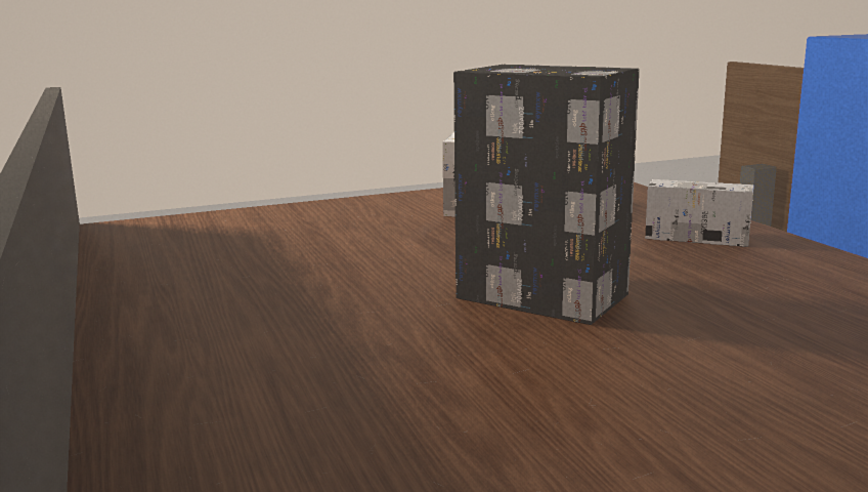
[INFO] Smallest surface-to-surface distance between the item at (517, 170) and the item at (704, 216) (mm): 225
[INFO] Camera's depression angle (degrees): 16
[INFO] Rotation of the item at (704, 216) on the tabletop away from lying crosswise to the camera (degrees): 21
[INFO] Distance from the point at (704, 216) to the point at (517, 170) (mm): 373
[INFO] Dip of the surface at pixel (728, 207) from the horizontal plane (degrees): 90
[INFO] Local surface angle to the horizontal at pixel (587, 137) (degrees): 90
